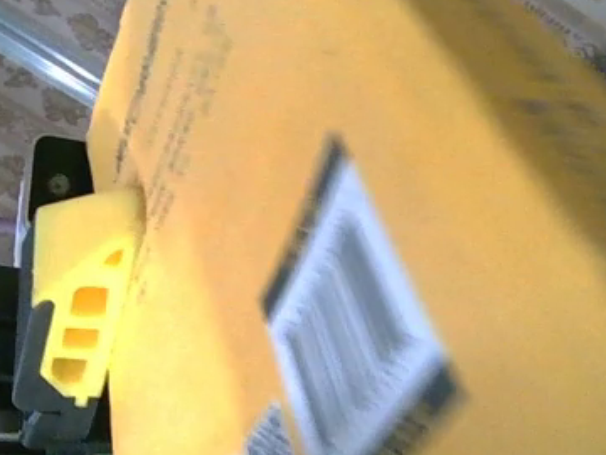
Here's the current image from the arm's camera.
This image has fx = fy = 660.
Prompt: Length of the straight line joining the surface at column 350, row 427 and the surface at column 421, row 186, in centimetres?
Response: 2.9 centimetres.

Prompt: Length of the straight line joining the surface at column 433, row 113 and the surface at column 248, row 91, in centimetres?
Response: 5.1 centimetres.

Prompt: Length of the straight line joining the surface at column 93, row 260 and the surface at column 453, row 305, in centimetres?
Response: 12.3 centimetres.

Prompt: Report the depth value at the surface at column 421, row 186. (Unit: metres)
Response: 0.070 metres.

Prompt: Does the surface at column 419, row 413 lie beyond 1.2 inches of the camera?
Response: Yep.

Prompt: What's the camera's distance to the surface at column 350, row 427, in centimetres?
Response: 7.6 centimetres.

